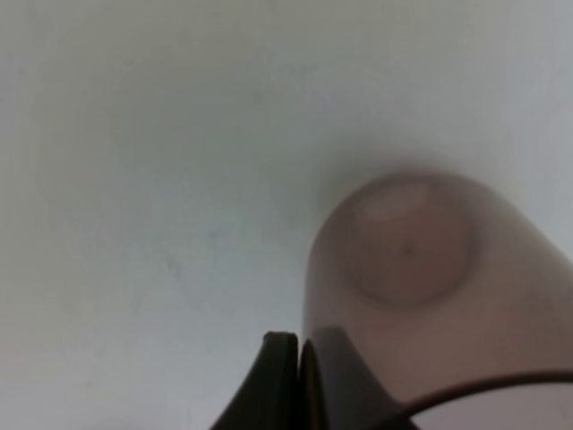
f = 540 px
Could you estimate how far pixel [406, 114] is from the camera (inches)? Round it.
About 7 inches.
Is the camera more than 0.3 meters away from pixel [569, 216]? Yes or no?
No.
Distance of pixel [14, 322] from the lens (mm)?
About 226 millimeters.
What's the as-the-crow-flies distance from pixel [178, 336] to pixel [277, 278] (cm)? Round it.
About 5 centimeters.
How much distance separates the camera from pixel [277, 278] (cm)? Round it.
About 21 centimeters.
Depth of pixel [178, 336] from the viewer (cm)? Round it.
About 22 centimeters.
